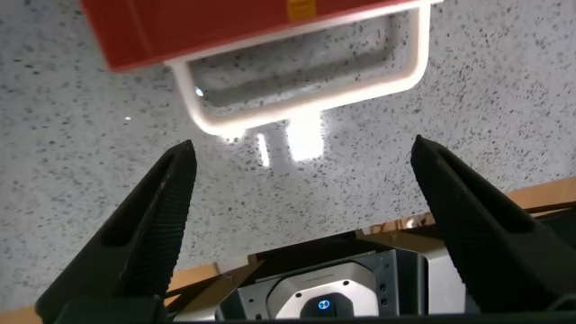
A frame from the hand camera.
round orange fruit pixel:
Not in this picture
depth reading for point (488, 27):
21.1 cm
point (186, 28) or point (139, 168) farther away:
Point (139, 168)
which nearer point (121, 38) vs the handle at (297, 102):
Point (121, 38)
